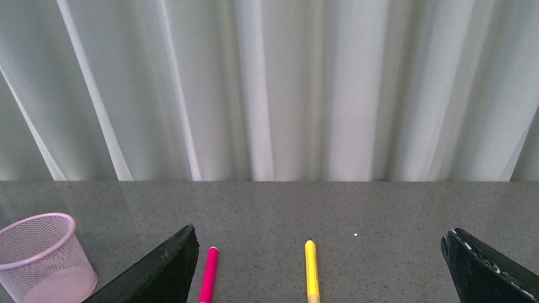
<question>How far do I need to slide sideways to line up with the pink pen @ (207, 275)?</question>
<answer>It comes to 4.7 in left.</answer>
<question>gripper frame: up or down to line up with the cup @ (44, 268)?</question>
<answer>The gripper should go down.</answer>
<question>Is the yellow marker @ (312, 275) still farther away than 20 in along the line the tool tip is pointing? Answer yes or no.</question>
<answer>no</answer>
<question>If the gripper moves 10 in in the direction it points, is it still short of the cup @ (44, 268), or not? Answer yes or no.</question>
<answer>no</answer>
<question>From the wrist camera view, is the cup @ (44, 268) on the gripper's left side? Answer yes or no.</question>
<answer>yes</answer>
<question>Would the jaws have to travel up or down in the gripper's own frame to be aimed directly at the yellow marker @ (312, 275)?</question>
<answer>It's down.</answer>
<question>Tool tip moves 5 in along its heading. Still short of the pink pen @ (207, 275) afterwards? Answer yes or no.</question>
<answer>yes</answer>
